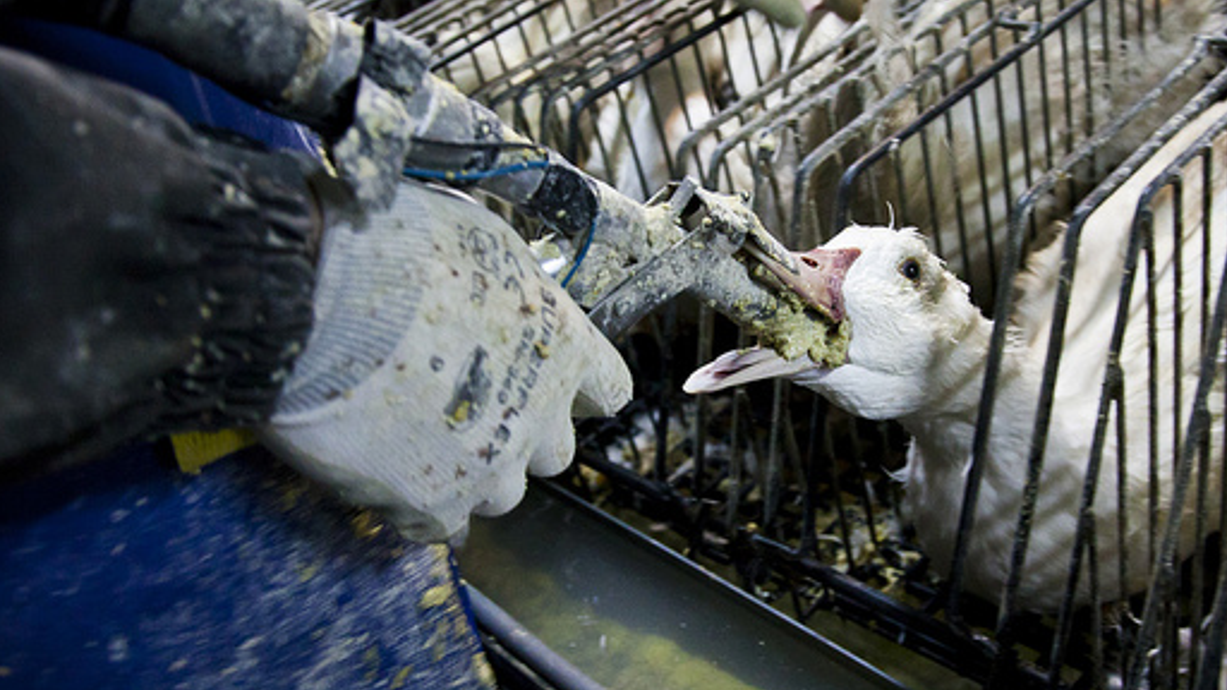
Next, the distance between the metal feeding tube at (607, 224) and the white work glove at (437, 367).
10.9 cm
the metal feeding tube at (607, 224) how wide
4.5 cm
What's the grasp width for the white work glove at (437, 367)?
11.0 cm
